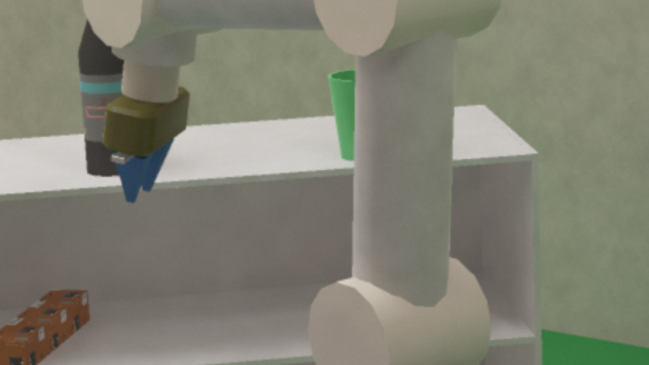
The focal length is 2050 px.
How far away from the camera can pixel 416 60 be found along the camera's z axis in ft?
5.39

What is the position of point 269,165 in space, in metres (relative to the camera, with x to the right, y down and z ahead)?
(-0.062, -0.019, 2.307)

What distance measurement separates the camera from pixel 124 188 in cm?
201.0

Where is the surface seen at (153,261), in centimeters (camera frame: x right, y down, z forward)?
(-21.4, 9.9, 256.0)

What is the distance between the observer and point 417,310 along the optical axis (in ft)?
5.59

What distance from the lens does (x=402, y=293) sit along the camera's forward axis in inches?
66.98

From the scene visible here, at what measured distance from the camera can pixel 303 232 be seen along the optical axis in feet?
8.46

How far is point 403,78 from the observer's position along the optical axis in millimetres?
1646

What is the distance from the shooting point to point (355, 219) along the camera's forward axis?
5.626ft

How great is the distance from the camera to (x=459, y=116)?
2.52m

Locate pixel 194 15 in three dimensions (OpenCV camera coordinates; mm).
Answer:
(-119, -152, 1872)

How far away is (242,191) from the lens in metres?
2.56

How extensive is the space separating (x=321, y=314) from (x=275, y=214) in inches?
32.79
